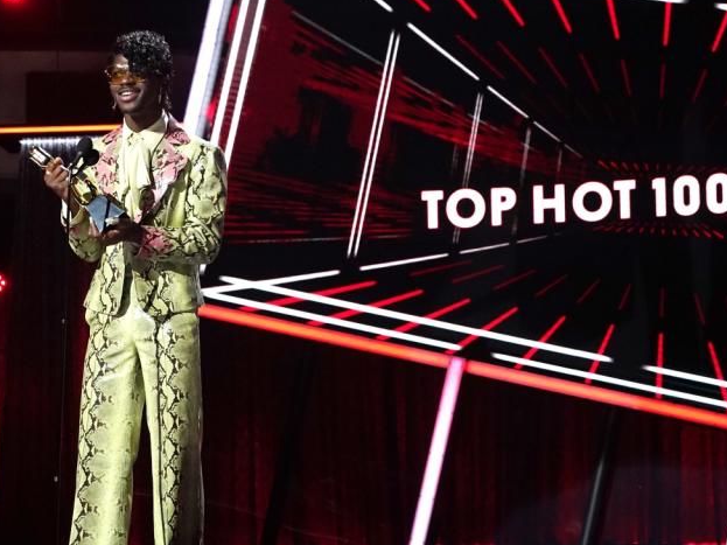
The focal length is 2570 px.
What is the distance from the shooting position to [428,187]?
8.42 meters

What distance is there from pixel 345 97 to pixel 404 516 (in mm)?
1448

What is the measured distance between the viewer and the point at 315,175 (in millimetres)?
8353

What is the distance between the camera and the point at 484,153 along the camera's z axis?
8454 mm

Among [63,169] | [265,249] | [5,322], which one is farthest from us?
[5,322]

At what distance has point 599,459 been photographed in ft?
28.6

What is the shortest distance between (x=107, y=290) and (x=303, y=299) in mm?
2249

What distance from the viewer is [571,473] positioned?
347 inches

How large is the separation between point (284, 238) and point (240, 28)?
70 cm

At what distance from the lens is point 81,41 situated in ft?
29.9

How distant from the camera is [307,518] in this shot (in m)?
8.81

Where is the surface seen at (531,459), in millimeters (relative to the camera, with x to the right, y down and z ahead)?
(590, 656, 9013)

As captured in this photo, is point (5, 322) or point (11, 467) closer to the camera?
point (11, 467)

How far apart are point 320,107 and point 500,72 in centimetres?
60

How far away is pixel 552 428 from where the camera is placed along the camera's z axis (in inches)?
356

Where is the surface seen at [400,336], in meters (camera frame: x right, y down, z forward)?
(0.12, 0.21, 8.35)

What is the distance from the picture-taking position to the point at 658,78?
848cm

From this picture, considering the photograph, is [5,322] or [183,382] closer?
[183,382]

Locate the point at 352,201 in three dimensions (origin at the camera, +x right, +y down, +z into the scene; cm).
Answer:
(-3, -23, 835)

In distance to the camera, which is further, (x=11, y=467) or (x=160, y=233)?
(x=11, y=467)

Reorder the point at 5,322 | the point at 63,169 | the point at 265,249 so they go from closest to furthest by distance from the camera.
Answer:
1. the point at 63,169
2. the point at 265,249
3. the point at 5,322

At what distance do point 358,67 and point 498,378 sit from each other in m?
1.12

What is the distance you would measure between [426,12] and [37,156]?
3.11 meters
